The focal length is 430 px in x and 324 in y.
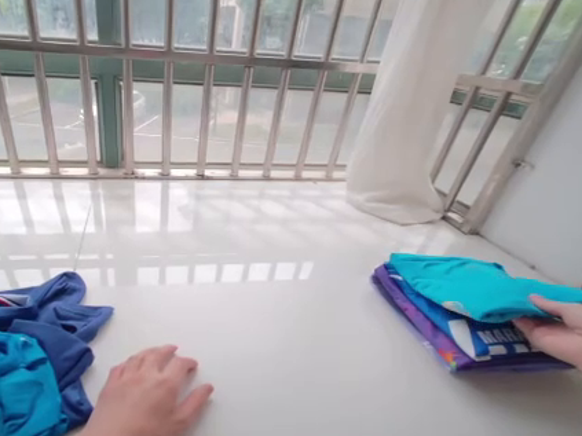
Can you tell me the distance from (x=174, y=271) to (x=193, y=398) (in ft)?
3.642

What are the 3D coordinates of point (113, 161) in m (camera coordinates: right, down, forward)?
(-0.514, -0.216, 1.166)

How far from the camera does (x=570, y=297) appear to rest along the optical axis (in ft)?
1.727

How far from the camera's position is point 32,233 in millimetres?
1255

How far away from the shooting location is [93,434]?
325 mm

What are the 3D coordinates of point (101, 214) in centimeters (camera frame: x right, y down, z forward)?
(-59.0, -1.3, 125.3)

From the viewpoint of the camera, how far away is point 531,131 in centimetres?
95.3

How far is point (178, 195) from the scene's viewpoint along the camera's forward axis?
1.232m

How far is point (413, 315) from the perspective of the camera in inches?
23.03

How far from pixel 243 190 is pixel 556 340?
932 millimetres

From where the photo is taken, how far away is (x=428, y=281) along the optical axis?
23.66 inches

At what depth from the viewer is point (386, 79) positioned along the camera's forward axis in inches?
42.46

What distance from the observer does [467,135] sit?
112.8cm

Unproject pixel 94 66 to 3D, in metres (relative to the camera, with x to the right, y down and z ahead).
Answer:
(-0.495, -0.502, 1.015)
